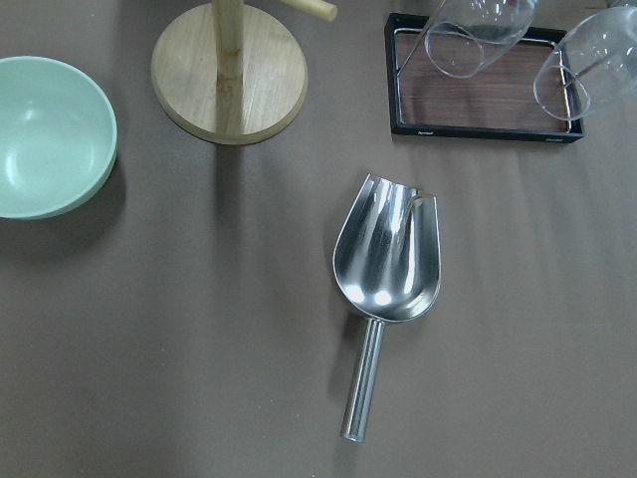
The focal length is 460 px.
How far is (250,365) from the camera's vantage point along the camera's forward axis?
39.4cm

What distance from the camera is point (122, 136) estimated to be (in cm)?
42.2

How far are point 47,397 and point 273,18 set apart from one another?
15.74 inches

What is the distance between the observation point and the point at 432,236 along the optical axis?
1.376 ft

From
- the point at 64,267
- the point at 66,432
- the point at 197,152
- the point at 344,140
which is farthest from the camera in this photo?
the point at 344,140

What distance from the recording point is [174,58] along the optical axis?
43.8cm

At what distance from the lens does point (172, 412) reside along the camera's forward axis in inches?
14.77

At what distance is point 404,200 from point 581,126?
0.229m

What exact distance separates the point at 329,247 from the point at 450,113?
19.5cm

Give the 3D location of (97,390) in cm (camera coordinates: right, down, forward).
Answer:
(-17.9, 12.3, 37.0)

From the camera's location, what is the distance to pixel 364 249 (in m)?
0.411

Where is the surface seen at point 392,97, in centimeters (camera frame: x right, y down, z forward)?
(7.5, -14.4, 47.3)

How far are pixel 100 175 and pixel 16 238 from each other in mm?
103

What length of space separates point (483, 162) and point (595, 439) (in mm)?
286

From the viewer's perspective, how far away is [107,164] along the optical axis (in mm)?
358

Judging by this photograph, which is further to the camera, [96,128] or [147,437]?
[96,128]

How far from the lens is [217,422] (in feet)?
1.245

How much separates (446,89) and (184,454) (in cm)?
42.8

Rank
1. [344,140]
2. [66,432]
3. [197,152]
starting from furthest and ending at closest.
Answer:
1. [344,140]
2. [197,152]
3. [66,432]

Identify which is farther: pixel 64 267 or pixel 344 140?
pixel 344 140

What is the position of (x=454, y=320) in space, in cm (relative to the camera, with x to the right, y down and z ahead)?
(12.7, 7.8, 43.4)

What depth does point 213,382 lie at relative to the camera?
1.266 feet
